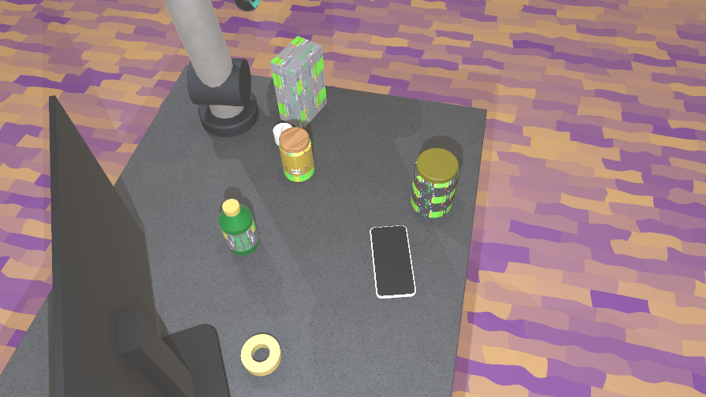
Depth estimate for the box at (x=299, y=81), please.
A. 113.6 cm
B. 170.0 cm
A
please estimate depth for pixel (x=458, y=39)
A. 526.5 cm
B. 1005.2 cm
C. 275.7 cm
D. 1919.2 cm
C
Distance from camera to the jar at (x=434, y=182): does it exceed 150 cm?
A. No
B. Yes
A
